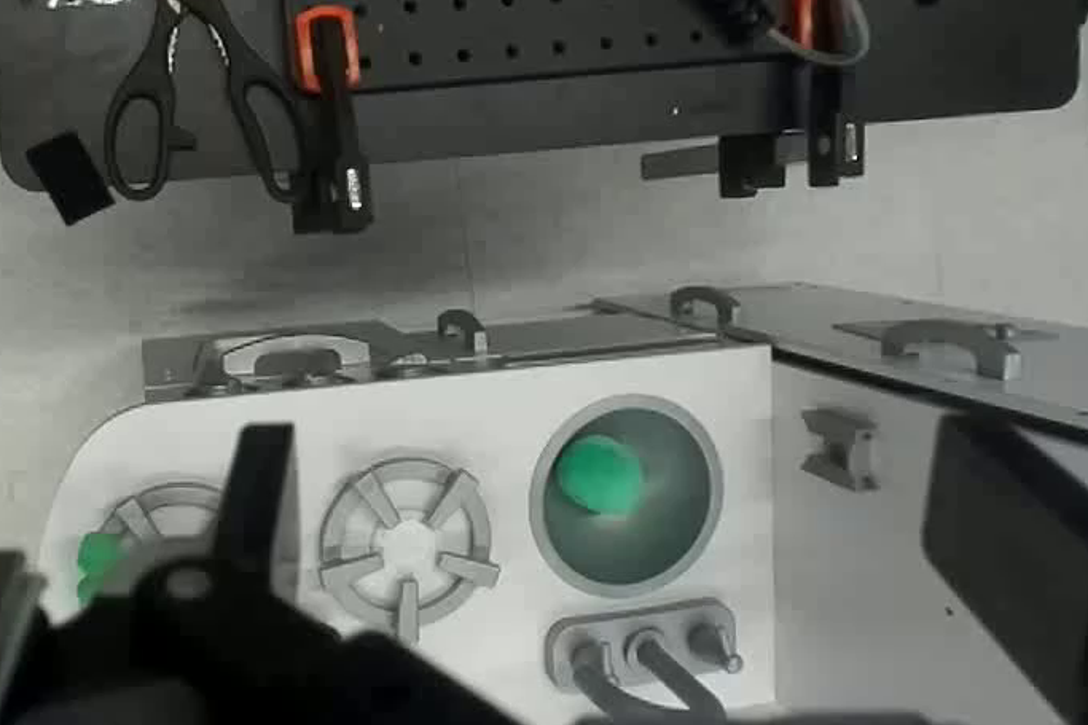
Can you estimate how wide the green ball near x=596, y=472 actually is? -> 7.6 cm.
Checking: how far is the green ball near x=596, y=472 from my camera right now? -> 95.2 cm.
